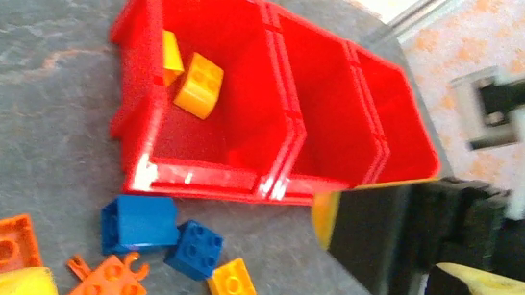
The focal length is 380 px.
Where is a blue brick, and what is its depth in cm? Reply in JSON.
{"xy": [194, 257], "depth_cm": 26.0}
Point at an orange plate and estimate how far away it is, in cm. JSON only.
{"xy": [2, 245], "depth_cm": 20.1}
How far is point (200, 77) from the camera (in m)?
0.338
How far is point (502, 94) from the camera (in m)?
0.182
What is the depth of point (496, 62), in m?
0.667
